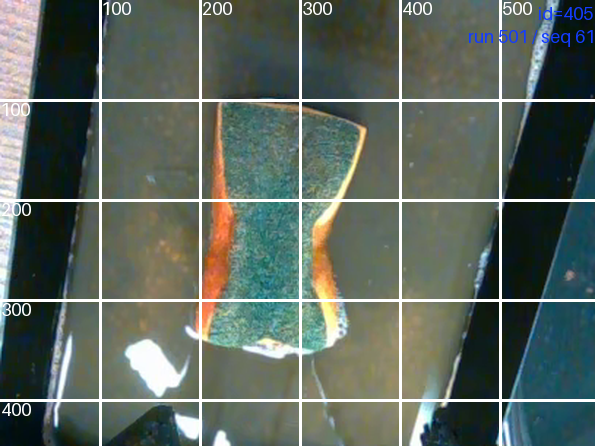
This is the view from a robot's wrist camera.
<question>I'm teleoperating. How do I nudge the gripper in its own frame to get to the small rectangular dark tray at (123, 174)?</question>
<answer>Left: 7.1 cm, up: 2.1 cm, forward: 11.3 cm</answer>
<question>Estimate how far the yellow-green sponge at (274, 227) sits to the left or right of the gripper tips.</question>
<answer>Left: 1.0 cm</answer>
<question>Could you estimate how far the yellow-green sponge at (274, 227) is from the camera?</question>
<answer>Approx. 17.0 cm</answer>
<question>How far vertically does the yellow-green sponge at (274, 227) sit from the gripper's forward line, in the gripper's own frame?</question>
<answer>Up: 0.9 cm</answer>
